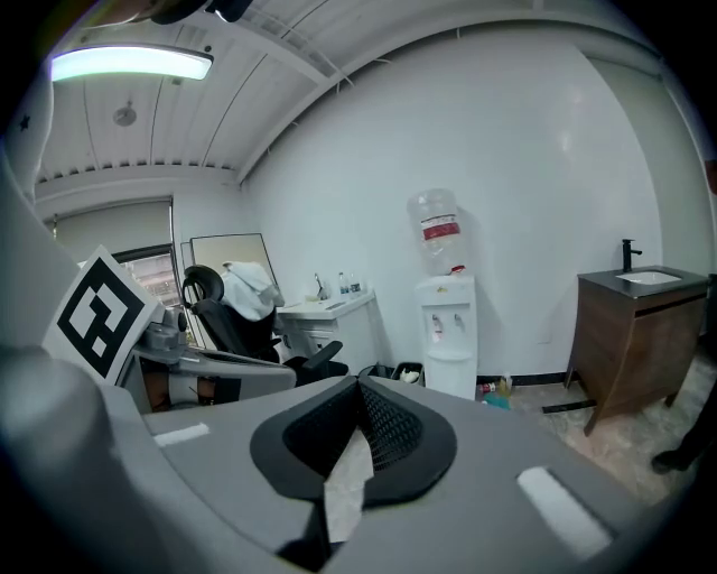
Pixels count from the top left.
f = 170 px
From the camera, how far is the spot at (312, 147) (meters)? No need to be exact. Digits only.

1.35

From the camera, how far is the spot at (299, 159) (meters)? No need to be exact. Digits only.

1.47

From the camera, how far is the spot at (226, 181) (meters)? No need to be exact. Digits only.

1.89

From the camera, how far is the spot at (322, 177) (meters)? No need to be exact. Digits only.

1.36

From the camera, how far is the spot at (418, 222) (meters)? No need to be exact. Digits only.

0.81

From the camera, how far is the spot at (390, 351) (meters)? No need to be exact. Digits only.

1.33

